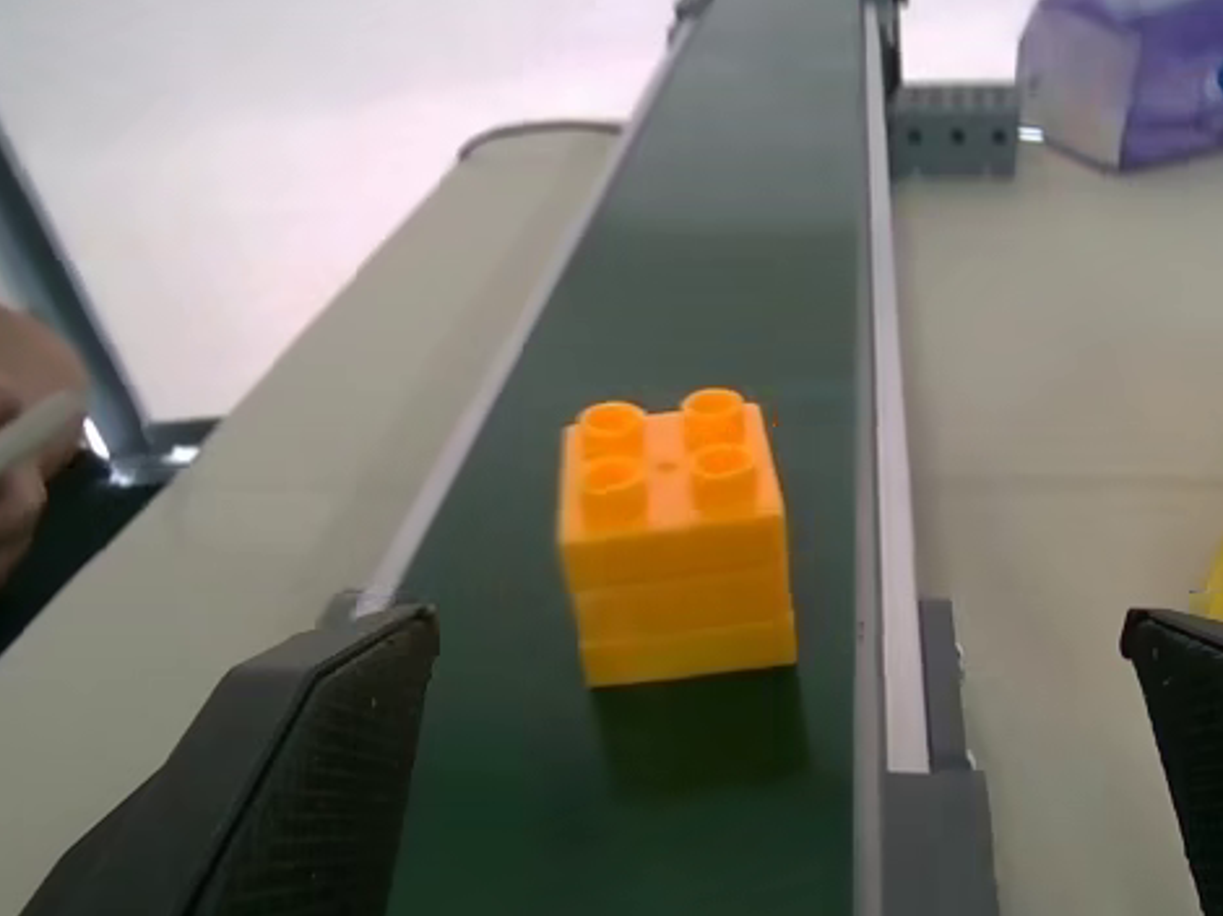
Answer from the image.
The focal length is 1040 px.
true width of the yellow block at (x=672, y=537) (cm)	3.2
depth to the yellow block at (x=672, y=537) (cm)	14.5
